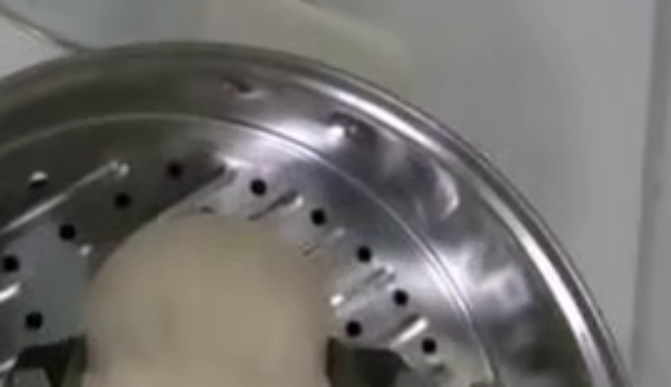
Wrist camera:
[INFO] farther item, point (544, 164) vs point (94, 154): point (544, 164)
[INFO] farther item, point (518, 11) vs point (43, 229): point (518, 11)
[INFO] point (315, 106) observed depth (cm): 30.6
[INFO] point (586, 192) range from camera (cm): 57.4
